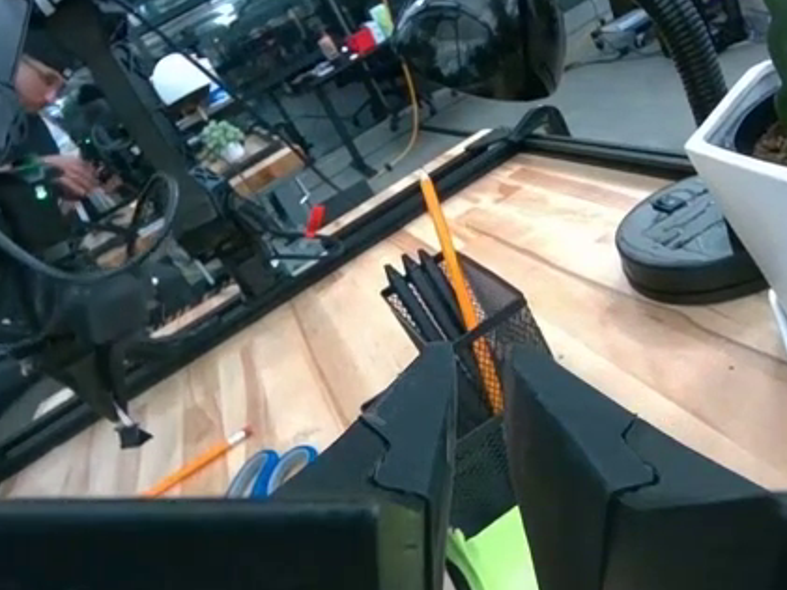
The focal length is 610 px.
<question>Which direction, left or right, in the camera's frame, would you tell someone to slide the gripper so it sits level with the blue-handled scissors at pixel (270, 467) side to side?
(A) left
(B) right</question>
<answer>(A)</answer>
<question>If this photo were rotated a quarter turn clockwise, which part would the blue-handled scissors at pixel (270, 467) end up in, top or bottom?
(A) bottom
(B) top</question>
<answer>(B)</answer>
